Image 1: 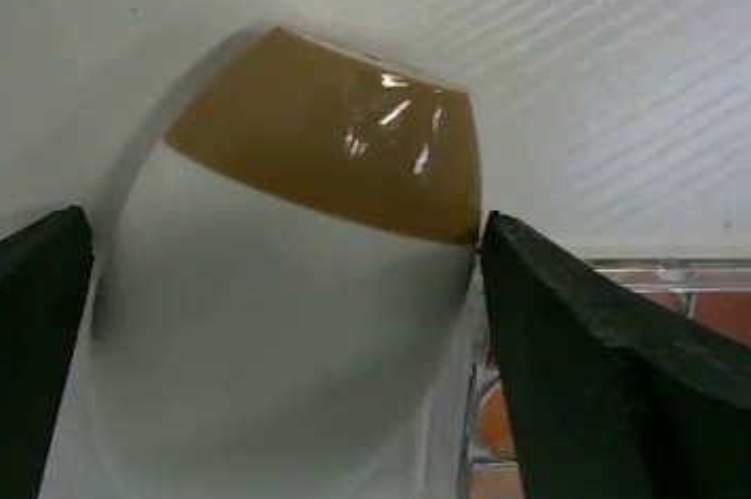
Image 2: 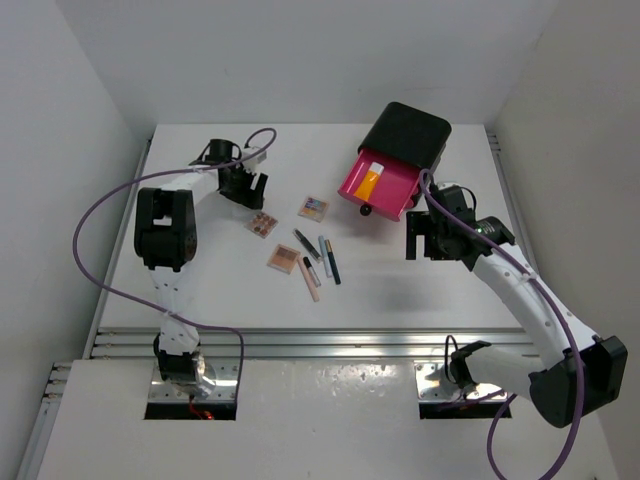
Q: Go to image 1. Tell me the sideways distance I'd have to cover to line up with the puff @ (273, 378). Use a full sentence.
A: The TCP must translate sideways to align with the puff @ (273, 378), by 2 millimeters to the left.
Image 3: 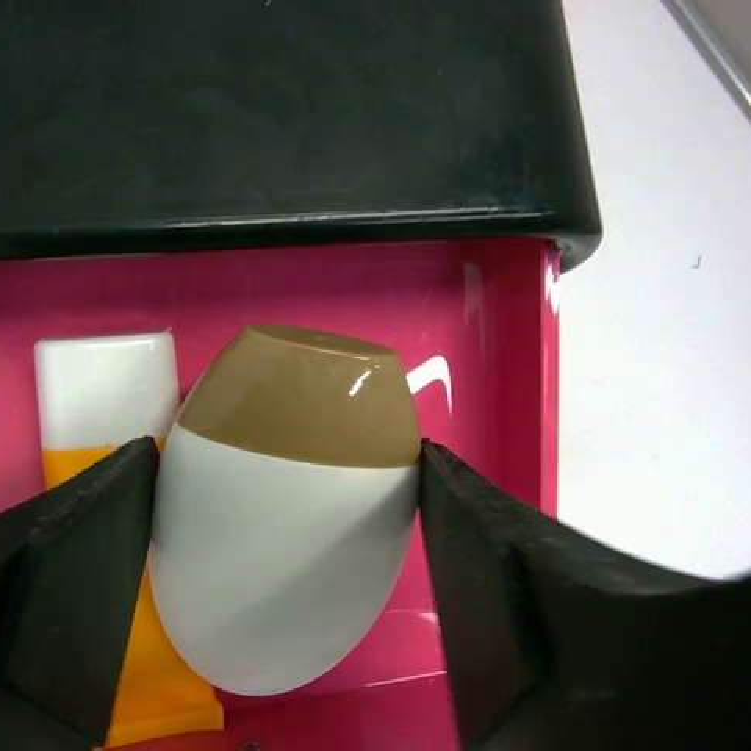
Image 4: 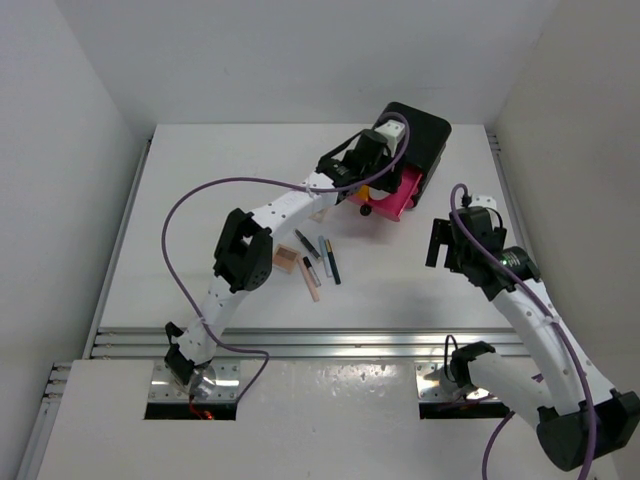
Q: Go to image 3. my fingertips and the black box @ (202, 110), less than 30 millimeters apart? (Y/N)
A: N
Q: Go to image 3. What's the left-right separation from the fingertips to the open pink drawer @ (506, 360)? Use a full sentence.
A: The side-to-side move that centers the gripper on the open pink drawer @ (506, 360) is 61 millimeters to the right.
